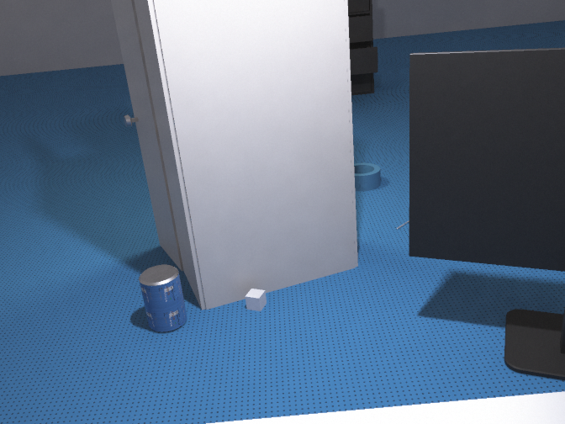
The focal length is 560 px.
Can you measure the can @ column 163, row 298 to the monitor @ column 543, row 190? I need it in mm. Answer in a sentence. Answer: The can @ column 163, row 298 and the monitor @ column 543, row 190 sit about 662 mm from each other.
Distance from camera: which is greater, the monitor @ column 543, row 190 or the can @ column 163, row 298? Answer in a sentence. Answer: Comparing the monitor @ column 543, row 190 with the can @ column 163, row 298, the object at greater depth is the can.
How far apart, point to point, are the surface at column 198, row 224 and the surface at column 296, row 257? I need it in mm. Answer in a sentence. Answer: A straight line from the surface at column 198, row 224 to the surface at column 296, row 257 would be 225 mm long.
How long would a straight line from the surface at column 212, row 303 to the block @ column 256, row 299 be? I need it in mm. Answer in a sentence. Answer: A string stretched from the surface at column 212, row 303 to the block @ column 256, row 299 would measure 94 mm.
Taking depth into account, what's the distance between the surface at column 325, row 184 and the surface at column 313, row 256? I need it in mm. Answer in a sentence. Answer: Between the surface at column 325, row 184 and the surface at column 313, row 256, the distance is 156 mm.
